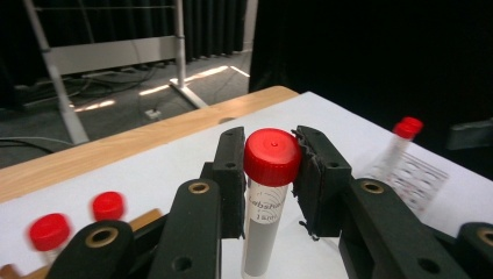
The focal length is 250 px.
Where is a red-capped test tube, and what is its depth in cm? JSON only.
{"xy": [108, 202], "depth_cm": 16.7}
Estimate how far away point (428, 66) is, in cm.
97.1
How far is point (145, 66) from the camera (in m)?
2.128
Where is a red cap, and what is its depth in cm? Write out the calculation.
Position in the image: (272, 154)
Endpoints: (272, 128), (272, 186)
Apparent size = 186 - 128 = 58 px
Physical size: about 2.1 cm
Distance from the camera = focal length * physical size / apparent size = 250 * 2.1 / 58 = 9.1 cm
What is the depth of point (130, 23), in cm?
182.0
